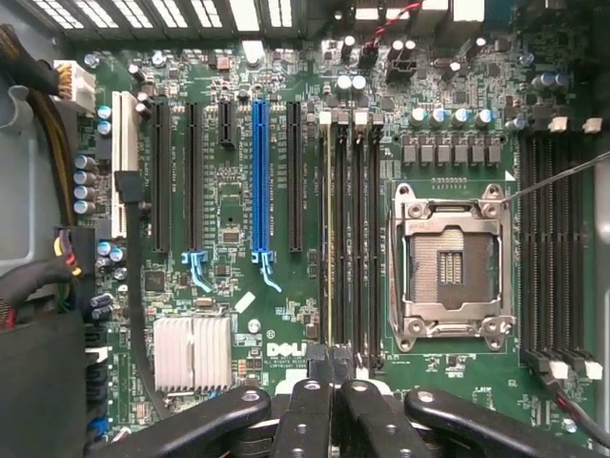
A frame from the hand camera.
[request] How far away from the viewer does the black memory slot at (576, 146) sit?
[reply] 22.9 cm.
